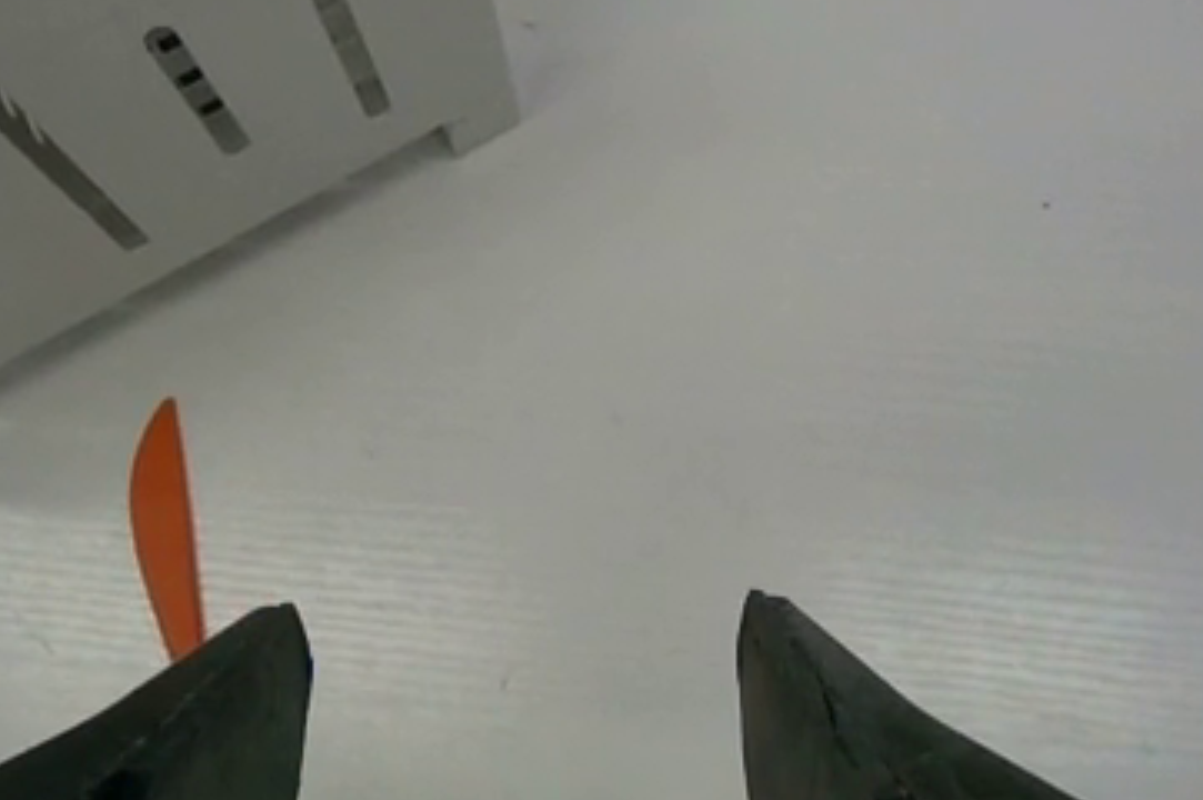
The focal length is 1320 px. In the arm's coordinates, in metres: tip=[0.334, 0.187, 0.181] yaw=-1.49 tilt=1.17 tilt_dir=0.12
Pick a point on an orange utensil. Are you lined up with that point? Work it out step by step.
Orange utensil: pixel (164, 521)
Spot straight below the gripper: (615, 743)
Offset right in the image: about -0.107 m
Offset up in the image: about 0.054 m
Image right, in the arm's axes = (cos(yaw), sin(yaw)) = (cos(-1.49), sin(-1.49)) = (0.081, -0.997)
Image up, in the arm's axes = (-sin(yaw), cos(yaw)) = (0.997, 0.081)
Move = offset right * image right + offset up * image up = -0.107 * (0.081, -0.997) + 0.054 * (0.997, 0.081) = (0.045, 0.111) m
Target = tip + move = (0.334, 0.187) + (0.045, 0.111) = (0.379, 0.298) m
Length of the move = sqrt(0.045^2 + 0.111^2) = 0.120 m
Lined up (within 0.02 m)? 0.120 >= 0.02, so no
